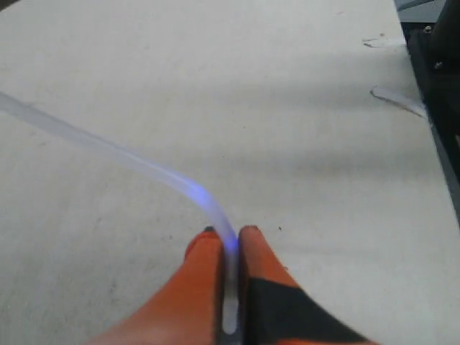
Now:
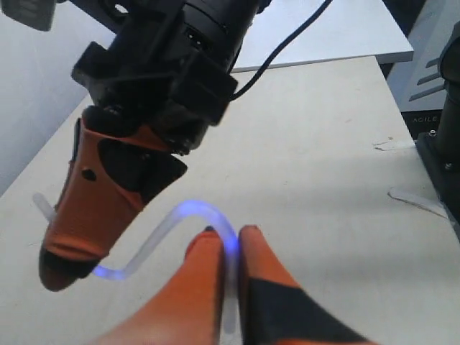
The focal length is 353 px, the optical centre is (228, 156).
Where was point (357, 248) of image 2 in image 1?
[333, 144]
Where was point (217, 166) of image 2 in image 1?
[192, 54]
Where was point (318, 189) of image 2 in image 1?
[300, 84]
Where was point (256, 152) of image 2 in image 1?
[236, 41]
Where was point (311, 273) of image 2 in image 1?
[284, 166]
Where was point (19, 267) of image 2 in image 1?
out of view
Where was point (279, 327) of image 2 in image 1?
on the gripper
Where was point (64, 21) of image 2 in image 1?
out of view
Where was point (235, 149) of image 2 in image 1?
[213, 36]
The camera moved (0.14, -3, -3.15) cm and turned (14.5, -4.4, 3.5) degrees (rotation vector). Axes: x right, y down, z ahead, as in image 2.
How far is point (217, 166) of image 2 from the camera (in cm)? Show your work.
Same point in image 1: (192, 54)
Lens distortion: small
Without the rotation = (192, 54) rotated by (-14.5, 4.4, -3.5) degrees = (217, 148)
Parallax in y = 148 − 166 = -18 px
Pixels from centre = 148 − 156 = -8 px
Depth = (focal length × move down − pixels from centre × move ahead) ÷ parallax = (353 × (-3) − (-8) × (-3.15)) ÷ (-18) = (-1059 − 25.2) ÷ (-18) = -1084.2 ÷ (-18) = 60.2 cm
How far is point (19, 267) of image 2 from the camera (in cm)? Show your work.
Same point in image 1: out of view, so can't triangulate
Depth ≈ 52.1 cm
